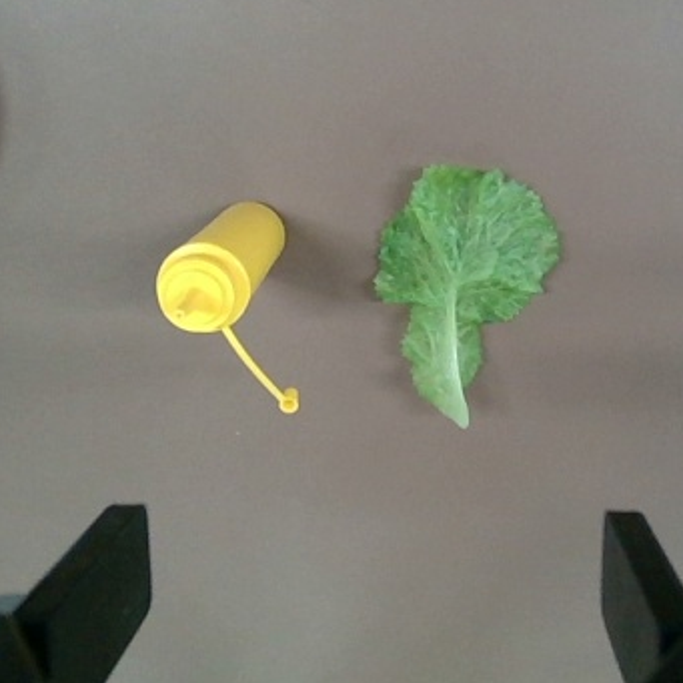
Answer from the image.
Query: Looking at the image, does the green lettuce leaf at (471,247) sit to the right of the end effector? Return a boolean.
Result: True
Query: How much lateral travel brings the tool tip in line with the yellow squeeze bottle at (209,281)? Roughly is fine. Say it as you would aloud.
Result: Left ten centimetres.
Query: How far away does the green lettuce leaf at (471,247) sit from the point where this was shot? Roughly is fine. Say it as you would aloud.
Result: Fifty-one centimetres.
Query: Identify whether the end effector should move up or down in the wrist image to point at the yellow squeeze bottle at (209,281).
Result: Up.
